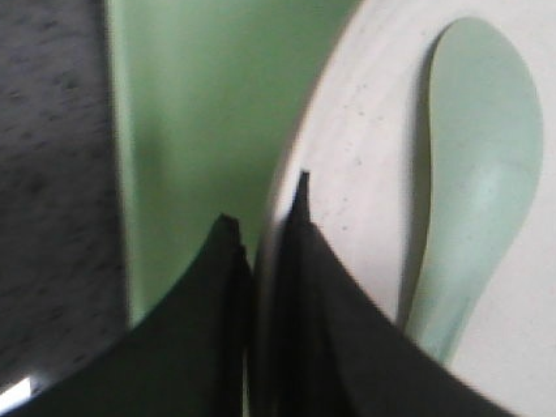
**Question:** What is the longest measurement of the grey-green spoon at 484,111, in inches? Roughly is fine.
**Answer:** 3 inches

